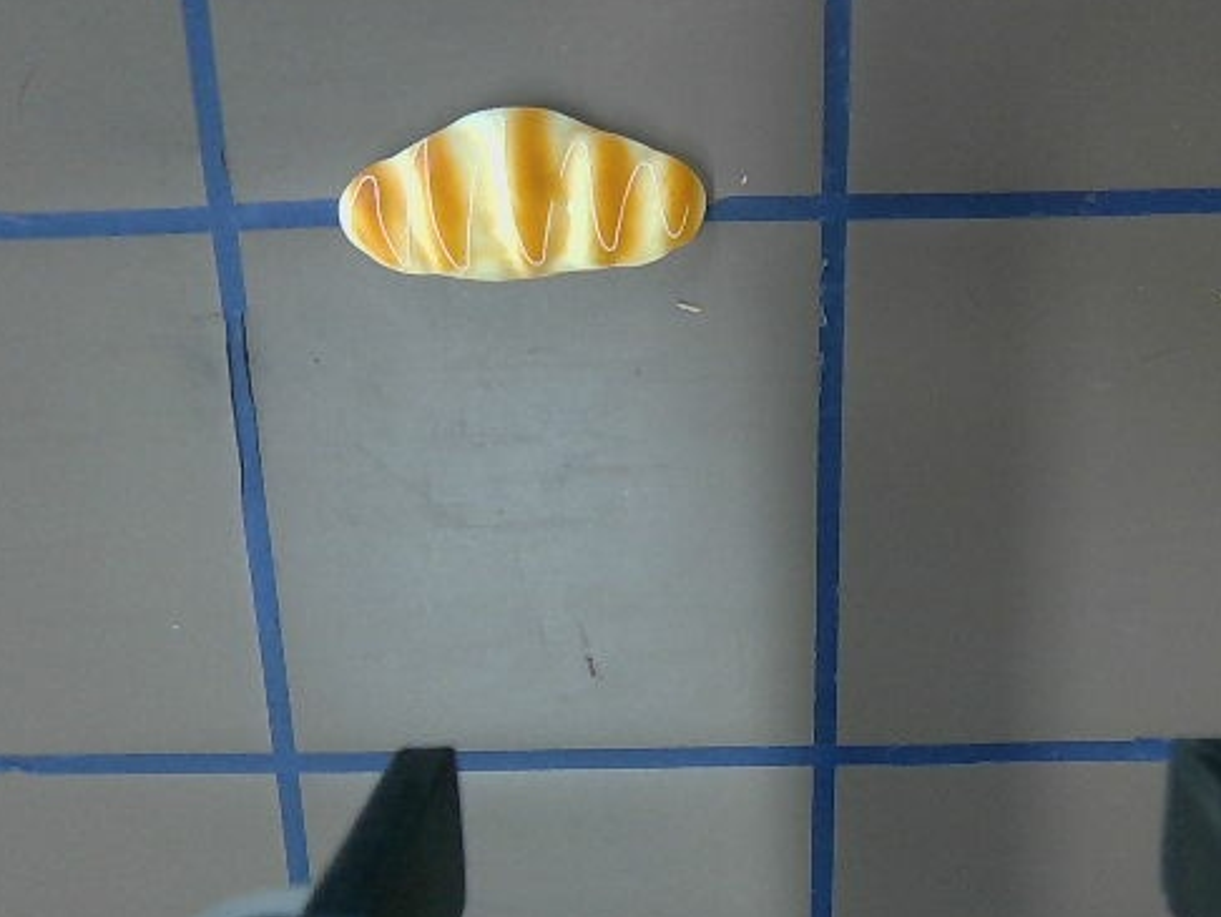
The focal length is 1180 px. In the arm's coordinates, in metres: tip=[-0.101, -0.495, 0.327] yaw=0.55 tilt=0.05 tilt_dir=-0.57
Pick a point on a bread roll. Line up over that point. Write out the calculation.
Bread roll: at (526, 202)
Going straight down, the gripper lands at: (758, 379)
Error right in the picture: about -0.084 m
Error up in the picture: about 0.073 m
Picture right, in the arm's axes = (cos(yaw), sin(yaw)) = (cos(0.55), sin(0.55)) = (0.853, 0.523)
Picture up, in the arm's axes = (-sin(yaw), cos(yaw)) = (-0.523, 0.853)
Move = error right * picture right + error up * picture up = -0.084 * (0.853, 0.523) + 0.073 * (-0.523, 0.853) = (-0.110, 0.018) m
Target = tip + move = (-0.101, -0.495) + (-0.110, 0.018) = (-0.211, -0.477) m
Length of the move = sqrt((-0.110)^2 + 0.018^2) = 0.111 m
Lined up to begin with (within 0.02 m)? 0.111 >= 0.02, so no
